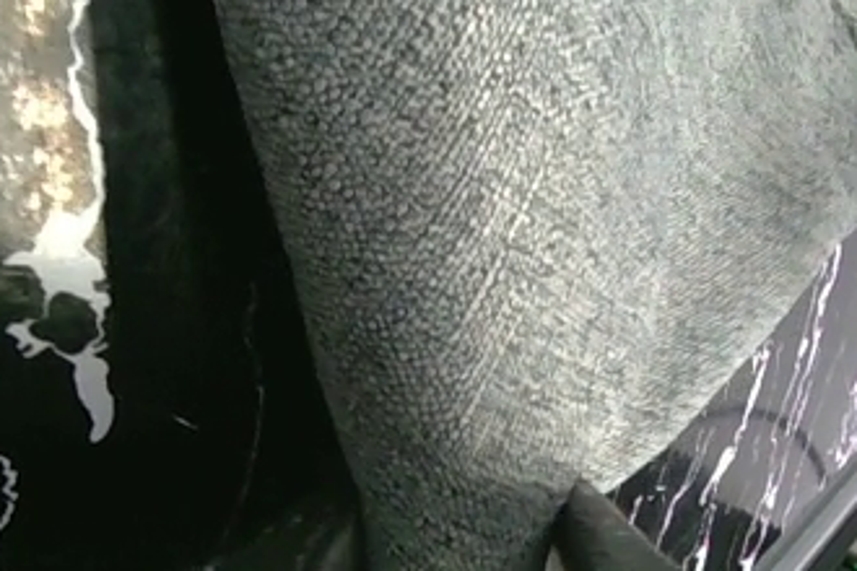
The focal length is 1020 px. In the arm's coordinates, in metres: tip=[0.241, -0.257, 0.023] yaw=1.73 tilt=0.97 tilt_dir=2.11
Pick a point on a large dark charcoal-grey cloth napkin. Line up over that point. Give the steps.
Large dark charcoal-grey cloth napkin: pixel (601, 22)
Where the gripper would land: (460, 499)
Gap right in the picture ≈ 0.022 m
Gap up in the picture ≈ 0.065 m
Picture right, in the arm's axes = (cos(yaw), sin(yaw)) = (cos(1.73), sin(1.73)) = (-0.159, 0.987)
Picture up, in the arm's axes = (-sin(yaw), cos(yaw)) = (-0.987, -0.159)
Move = gap right * picture right + gap up * picture up = 0.022 * (-0.159, 0.987) + 0.065 * (-0.987, -0.159) = (-0.068, 0.011) m
New position = tip + move = (0.241, -0.257) + (-0.068, 0.011) = (0.173, -0.246) m
Length of the move = sqrt((-0.068)^2 + 0.011^2) = 0.069 m
Lined up before the move (within 0.02 m)? 0.069 >= 0.02, so no
